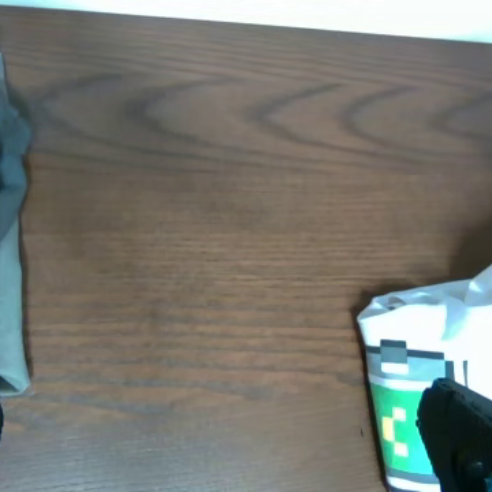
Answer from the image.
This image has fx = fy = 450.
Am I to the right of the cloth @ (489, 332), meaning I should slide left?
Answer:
No
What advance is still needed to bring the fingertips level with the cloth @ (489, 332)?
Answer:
About 205 mm
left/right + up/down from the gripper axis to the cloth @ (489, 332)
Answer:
Right: 214 mm and down: 136 mm
